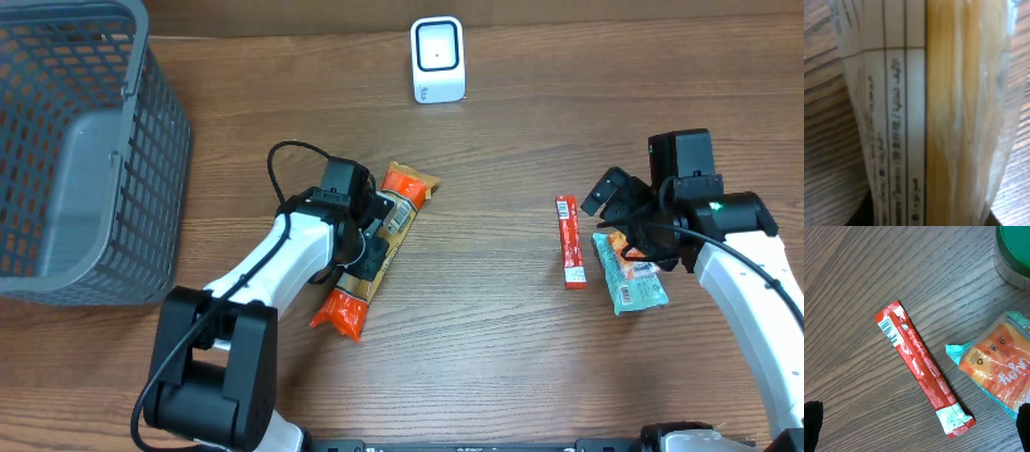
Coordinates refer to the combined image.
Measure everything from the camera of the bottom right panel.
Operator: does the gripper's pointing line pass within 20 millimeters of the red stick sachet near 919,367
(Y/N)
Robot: N
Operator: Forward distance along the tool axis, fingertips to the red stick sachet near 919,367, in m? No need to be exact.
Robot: 0.11 meters
